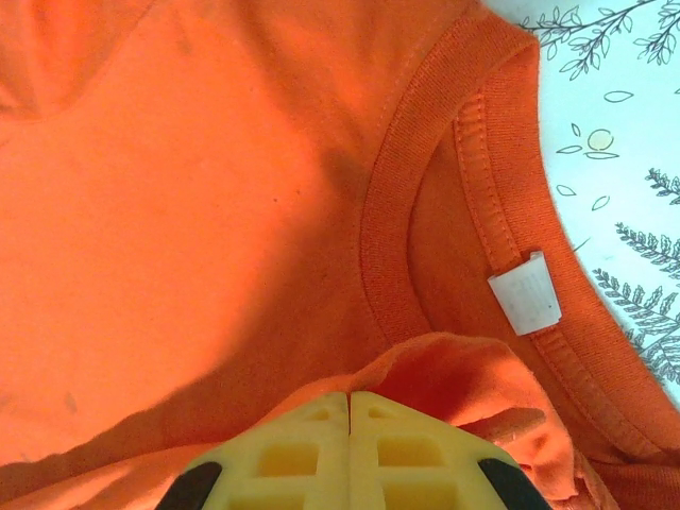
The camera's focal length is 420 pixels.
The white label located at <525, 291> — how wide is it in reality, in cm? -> 2.0 centimetres
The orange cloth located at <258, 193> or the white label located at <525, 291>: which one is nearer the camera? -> The nearer one is the white label.
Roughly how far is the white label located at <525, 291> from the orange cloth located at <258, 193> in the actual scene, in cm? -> My estimate is 11.9 centimetres.
